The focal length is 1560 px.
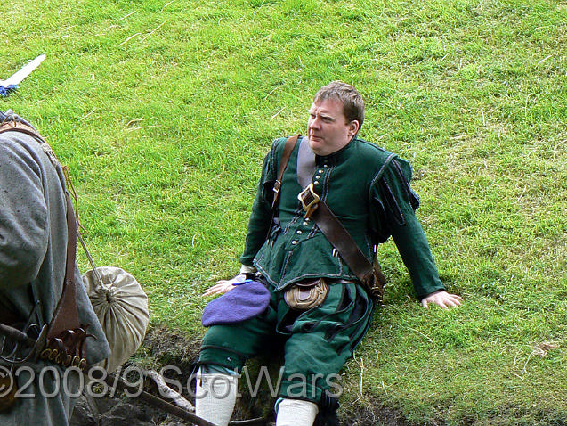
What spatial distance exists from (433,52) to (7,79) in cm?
459

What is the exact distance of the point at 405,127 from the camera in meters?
13.4

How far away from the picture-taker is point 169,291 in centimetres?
1117

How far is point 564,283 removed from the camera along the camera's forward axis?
388 inches

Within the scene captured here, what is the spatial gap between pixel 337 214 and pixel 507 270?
5.10 ft

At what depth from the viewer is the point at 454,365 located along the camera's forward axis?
9014mm

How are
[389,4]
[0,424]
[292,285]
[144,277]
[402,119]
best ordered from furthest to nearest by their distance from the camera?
[389,4]
[402,119]
[144,277]
[292,285]
[0,424]

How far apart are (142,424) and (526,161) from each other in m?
3.98

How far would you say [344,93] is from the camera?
9179mm

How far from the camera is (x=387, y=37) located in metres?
15.6

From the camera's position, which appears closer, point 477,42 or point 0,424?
point 0,424

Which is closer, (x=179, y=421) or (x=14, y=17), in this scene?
(x=179, y=421)

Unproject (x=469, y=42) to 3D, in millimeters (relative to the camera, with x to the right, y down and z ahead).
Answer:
(1780, -1631, 14966)

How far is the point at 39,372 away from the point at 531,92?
7.60 m

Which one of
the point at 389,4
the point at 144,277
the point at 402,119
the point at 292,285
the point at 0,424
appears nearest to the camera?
the point at 0,424

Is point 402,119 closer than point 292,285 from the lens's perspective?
No

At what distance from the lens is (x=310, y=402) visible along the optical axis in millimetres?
8125

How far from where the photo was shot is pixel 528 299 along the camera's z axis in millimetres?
9771

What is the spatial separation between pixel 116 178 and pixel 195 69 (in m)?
2.66

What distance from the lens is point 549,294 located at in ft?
32.1

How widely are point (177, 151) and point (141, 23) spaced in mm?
3960

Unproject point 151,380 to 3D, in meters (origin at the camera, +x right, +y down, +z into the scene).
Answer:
(-0.82, 1.04, 9.75)

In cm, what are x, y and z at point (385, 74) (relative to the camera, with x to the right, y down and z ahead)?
(96, -130, 1474)
